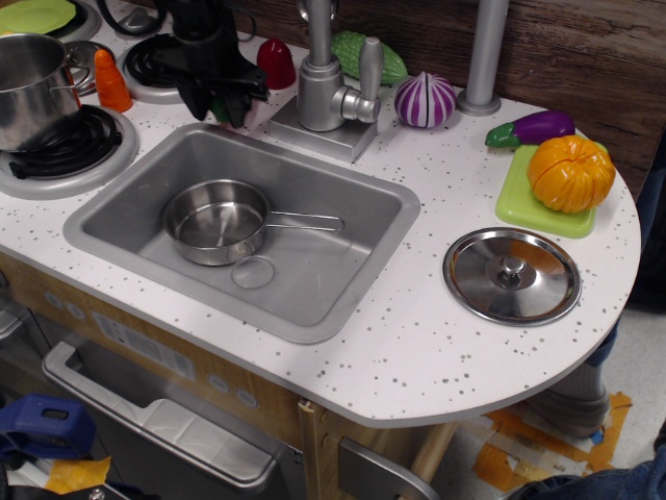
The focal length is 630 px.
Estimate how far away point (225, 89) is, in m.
0.544
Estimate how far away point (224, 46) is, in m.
0.515
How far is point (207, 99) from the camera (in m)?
0.590
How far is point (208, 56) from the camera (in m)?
0.503
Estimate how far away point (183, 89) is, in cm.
54.4
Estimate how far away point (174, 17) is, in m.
0.471
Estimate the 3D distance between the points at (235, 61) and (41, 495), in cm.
37.8
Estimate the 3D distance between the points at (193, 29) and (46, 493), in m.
0.347
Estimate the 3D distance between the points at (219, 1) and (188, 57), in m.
0.063
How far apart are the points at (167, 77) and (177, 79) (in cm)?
1.4
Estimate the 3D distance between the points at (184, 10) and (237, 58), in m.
0.076
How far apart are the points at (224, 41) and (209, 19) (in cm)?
4.1
